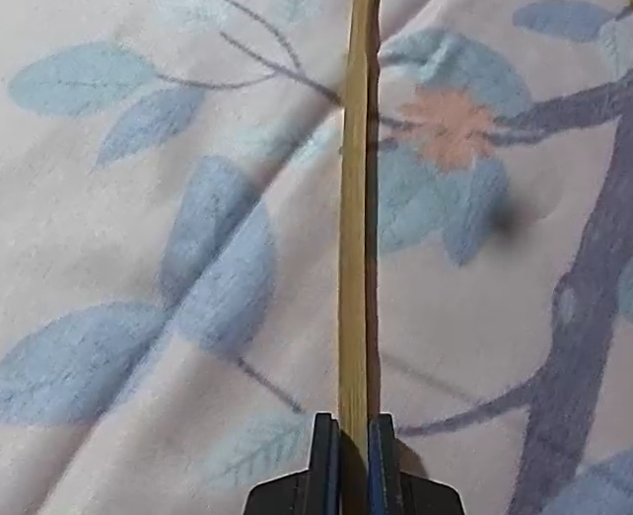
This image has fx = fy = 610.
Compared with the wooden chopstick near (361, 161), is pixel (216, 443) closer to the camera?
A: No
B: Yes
B
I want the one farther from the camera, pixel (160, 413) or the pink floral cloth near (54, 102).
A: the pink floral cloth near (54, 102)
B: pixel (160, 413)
A
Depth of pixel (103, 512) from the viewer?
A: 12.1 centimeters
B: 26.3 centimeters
A
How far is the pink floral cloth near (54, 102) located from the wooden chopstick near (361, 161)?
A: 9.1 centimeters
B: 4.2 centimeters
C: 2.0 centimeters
A
